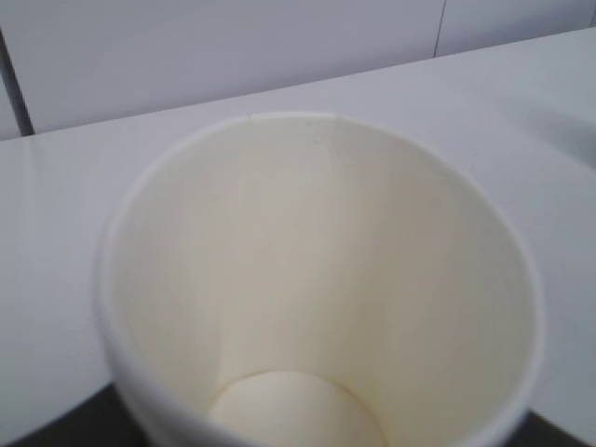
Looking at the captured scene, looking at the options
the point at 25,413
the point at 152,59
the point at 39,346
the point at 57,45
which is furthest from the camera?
the point at 152,59

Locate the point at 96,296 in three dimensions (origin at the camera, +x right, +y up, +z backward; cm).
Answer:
(-8.6, -3.8, -19.6)

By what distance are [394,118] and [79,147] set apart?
223mm

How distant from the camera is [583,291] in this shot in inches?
8.23

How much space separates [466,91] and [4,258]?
14.04 inches

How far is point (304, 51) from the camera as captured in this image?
398mm

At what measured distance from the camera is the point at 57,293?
19.7 cm

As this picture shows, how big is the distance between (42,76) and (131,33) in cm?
6.4

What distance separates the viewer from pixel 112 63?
32.0 cm

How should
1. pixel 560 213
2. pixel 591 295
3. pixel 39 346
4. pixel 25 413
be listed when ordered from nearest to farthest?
1. pixel 25 413
2. pixel 39 346
3. pixel 591 295
4. pixel 560 213

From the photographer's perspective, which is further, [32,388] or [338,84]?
[338,84]

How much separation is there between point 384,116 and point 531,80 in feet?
0.56

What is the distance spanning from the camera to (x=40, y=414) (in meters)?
0.15

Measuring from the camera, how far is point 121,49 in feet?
1.04

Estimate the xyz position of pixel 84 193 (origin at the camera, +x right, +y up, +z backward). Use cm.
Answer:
(-12.0, 0.8, -25.8)

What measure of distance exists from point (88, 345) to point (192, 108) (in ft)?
0.72

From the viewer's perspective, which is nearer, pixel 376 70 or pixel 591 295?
pixel 591 295

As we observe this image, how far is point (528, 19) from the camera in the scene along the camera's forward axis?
535mm

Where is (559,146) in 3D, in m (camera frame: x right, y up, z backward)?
(0.181, 0.043, -0.321)

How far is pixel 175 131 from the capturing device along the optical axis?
0.32 m

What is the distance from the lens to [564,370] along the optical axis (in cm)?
17.5

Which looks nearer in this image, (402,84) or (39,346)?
(39,346)

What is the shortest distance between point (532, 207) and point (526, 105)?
6.01 inches
